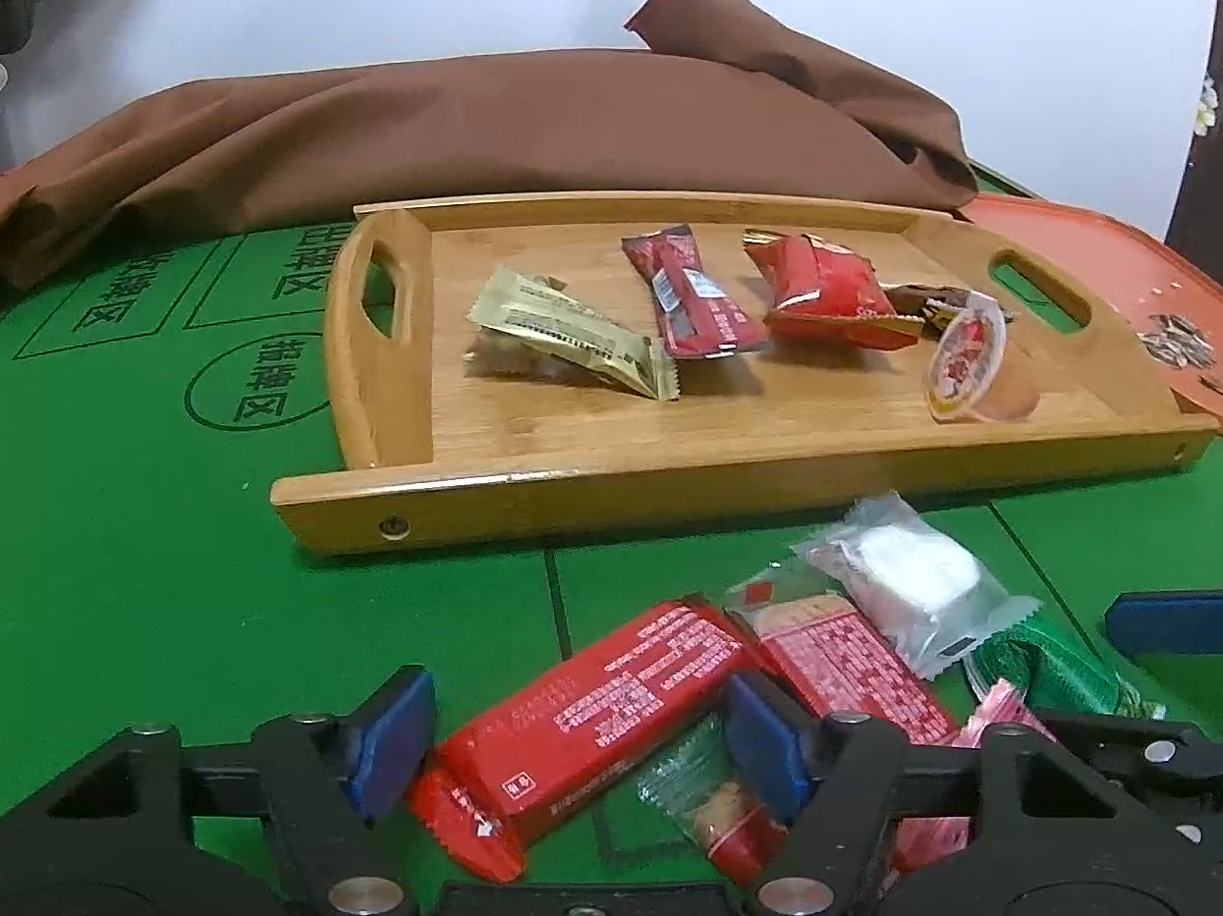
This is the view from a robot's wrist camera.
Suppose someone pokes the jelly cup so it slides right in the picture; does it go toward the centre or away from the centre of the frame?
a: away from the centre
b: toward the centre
a
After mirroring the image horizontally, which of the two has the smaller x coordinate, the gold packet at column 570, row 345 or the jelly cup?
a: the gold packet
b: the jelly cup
b
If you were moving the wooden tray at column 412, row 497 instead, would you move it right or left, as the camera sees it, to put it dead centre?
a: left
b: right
b
